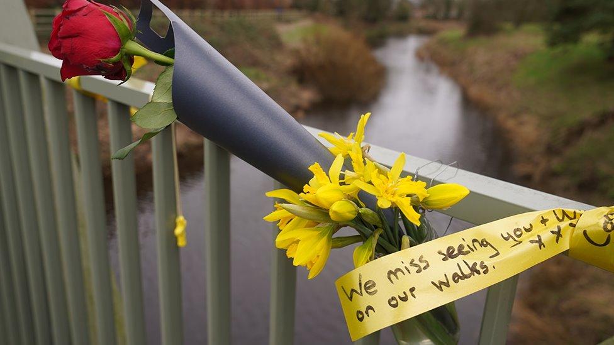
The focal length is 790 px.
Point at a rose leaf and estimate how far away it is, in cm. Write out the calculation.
Pixel: (132, 146)
Endpoints: (111, 158), (165, 127)
Span in the image = √((165 − 111)² + (158 − 127)²) = 62 px
Actual span ≈ 7.2 cm
Distance = focal length × actual span / span in the image = 790 × 7.2 / 62 = 91.7 cm
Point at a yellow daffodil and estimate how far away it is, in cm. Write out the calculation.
Pixel: (396, 190)
Endpoints: (371, 175), (419, 215)
Span in the image = √((419 − 371)² + (215 − 175)²) = 62 px
Actual span ≈ 6.9 cm
Distance = focal length × actual span / span in the image = 790 × 6.9 / 62 = 87.9 cm
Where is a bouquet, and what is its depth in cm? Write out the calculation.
Pixel: (368, 220)
Endpoints: (309, 166), (458, 330)
Span in the image = √((458 − 309)² + (330 − 166)²) = 222 px
Actual span ≈ 25.1 cm
Distance = focal length × actual span / span in the image = 790 × 25.1 / 222 = 89.3 cm
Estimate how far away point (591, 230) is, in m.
0.892
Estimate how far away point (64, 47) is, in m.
0.901
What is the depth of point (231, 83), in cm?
93.4
